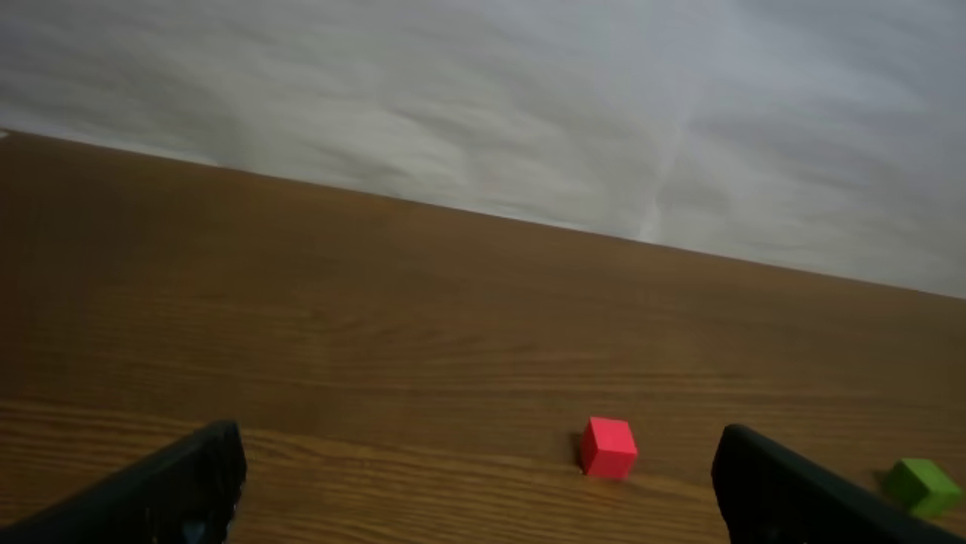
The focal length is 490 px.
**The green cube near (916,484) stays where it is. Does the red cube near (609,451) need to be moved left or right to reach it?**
Right

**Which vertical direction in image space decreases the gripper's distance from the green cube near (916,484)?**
Down

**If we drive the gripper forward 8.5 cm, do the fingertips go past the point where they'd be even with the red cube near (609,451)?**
No

